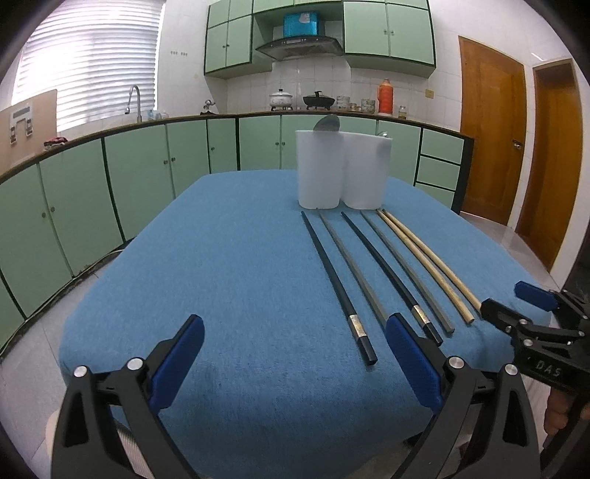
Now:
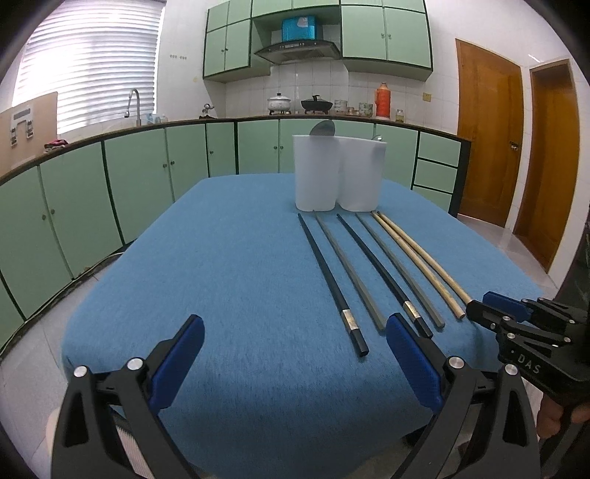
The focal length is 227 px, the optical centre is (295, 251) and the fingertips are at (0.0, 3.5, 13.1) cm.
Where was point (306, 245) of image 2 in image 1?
[309, 244]
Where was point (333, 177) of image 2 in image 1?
[336, 174]
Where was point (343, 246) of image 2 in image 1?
[348, 245]
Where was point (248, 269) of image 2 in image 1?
[249, 270]
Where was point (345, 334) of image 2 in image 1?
[352, 341]
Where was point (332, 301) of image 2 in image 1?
[337, 305]
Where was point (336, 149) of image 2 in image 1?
[340, 145]
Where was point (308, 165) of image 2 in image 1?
[312, 162]
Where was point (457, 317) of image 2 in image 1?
[466, 321]
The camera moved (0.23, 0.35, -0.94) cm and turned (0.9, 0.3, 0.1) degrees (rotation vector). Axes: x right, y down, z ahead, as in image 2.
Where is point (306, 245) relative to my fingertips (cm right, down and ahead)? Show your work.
Same point in image 1: (309, 244)
Lens distortion: small
Without the rotation = (309, 244) rotated by (-0.9, -0.3, -0.1) degrees = (308, 248)
Disparity in y = 248 − 245 = 3 px, too small to triangulate
Depth ≈ 25.8 cm
Right of the camera = (x − centre x) × depth ÷ focal length = (306 − 295) × 25.8 ÷ 227 = 1.3 cm
Down from the camera = (y − centre y) × depth ÷ focal length = (245 − 251) × 25.8 ÷ 227 = -0.7 cm
Offset = (right, down, depth) − fingertips = (1.3, -0.7, 25.8) − (0.0, 3.5, 13.1) = (1.3, -4.2, 12.7) cm
Would the fingertips close on that exact spot? no
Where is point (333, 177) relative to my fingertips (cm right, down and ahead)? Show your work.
Same point in image 1: (336, 174)
Lens distortion: small
Without the rotation = (336, 174) rotated by (-0.9, -0.3, -0.1) degrees = (334, 178)
Disparity in x = 334 − 333 = 1 px, too small to triangulate
Depth ≈ 33.2 cm
Right of the camera ≈ 5.8 cm
Down from the camera ≈ -11.3 cm
Offset = (right, down, depth) − fingertips = (5.8, -11.3, 33.2) − (0.0, 3.5, 13.1) = (5.8, -14.8, 20.1) cm
Would the fingertips close on that exact spot? no
